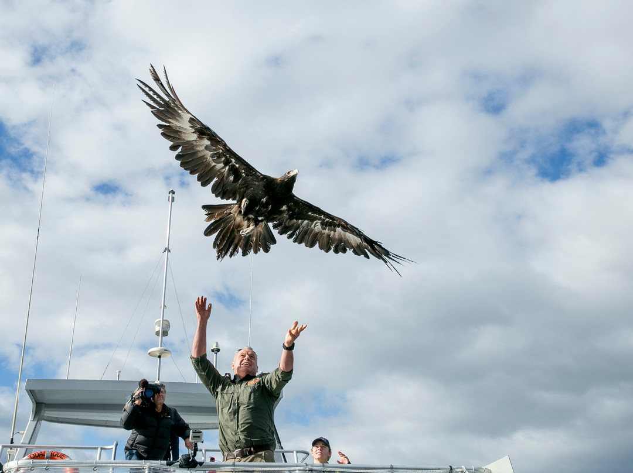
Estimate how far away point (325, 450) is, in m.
6.56
